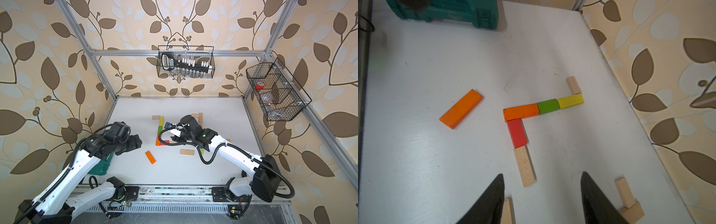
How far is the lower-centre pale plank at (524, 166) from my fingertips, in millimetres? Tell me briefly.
approx 193 mm
